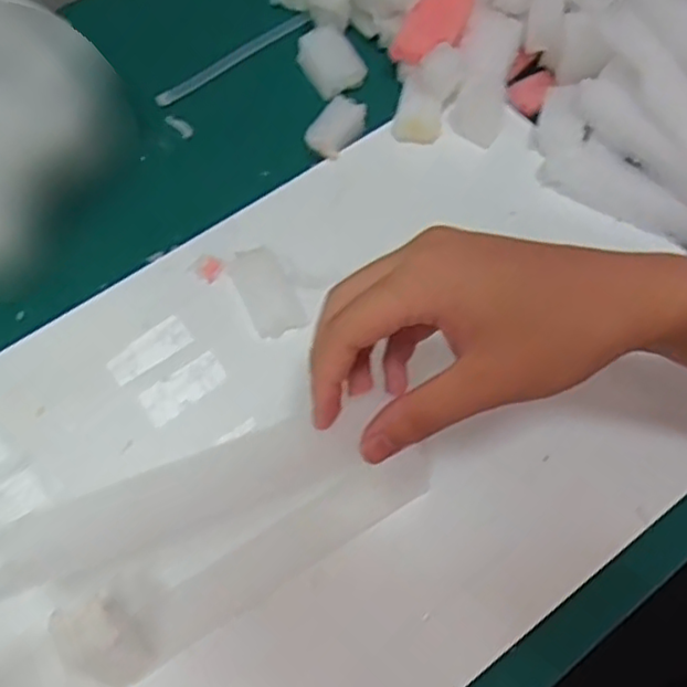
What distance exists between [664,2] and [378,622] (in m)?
0.402

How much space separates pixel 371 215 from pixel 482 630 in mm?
257

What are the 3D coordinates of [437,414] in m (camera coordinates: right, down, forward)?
(0.037, 0.028, 0.284)

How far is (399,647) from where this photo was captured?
0.347 m

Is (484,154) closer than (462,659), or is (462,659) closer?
(462,659)

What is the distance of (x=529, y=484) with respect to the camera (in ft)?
1.228

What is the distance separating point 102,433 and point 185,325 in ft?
0.258

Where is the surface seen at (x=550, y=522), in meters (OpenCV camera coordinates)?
(0.106, 0.092, 0.368)

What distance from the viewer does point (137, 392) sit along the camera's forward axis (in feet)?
1.369

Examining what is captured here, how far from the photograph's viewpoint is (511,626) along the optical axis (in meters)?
0.351

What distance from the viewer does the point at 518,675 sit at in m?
0.344

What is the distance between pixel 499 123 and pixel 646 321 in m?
0.269

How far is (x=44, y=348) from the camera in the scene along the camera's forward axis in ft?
1.408

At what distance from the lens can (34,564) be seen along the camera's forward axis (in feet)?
0.906

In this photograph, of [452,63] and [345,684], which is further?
[452,63]

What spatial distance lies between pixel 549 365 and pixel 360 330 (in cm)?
7.2

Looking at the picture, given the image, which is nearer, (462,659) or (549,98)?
(462,659)

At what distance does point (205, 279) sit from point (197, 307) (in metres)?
0.019

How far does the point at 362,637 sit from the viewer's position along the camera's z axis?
347 millimetres

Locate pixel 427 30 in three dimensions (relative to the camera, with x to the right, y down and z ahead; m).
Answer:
(0.059, -0.219, 0.504)

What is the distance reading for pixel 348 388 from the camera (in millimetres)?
329

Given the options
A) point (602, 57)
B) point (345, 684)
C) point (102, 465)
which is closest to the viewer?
point (345, 684)

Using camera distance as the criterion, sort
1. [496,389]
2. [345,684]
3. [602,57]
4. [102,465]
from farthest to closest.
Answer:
1. [602,57]
2. [102,465]
3. [345,684]
4. [496,389]
